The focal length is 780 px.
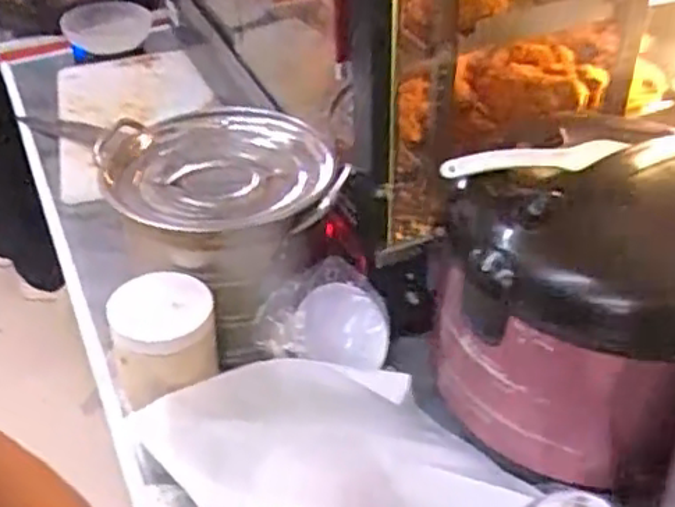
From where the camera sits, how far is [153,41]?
1413 millimetres

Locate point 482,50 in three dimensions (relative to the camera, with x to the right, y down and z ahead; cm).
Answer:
(13.8, -19.3, 75.3)

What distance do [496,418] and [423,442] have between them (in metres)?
0.08

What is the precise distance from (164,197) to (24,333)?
1.47m

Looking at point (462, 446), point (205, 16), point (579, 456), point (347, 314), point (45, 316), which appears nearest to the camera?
point (579, 456)

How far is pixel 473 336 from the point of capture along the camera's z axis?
61.7 cm

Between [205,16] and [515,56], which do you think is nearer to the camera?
[515,56]

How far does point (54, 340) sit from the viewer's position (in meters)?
1.99

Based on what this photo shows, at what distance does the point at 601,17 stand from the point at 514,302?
14.24 inches

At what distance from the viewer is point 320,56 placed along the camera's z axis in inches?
39.65

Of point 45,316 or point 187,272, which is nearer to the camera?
point 187,272

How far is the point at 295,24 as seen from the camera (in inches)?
41.12

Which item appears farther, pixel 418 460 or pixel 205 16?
pixel 205 16

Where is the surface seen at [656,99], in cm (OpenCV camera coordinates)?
(34.2, -16.5, 85.9)

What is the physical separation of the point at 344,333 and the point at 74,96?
2.456ft

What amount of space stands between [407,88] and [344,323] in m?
0.23

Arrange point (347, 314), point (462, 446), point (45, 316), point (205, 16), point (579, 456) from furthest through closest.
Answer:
point (45, 316) > point (205, 16) > point (347, 314) > point (462, 446) > point (579, 456)

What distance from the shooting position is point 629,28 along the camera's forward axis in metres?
0.82

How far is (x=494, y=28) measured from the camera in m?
0.75

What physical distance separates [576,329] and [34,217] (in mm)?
1784

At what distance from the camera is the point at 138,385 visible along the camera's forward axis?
0.67 metres

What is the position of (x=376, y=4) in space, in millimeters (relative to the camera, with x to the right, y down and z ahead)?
(34, -216, 683)

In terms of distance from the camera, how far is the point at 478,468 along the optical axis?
67.2cm
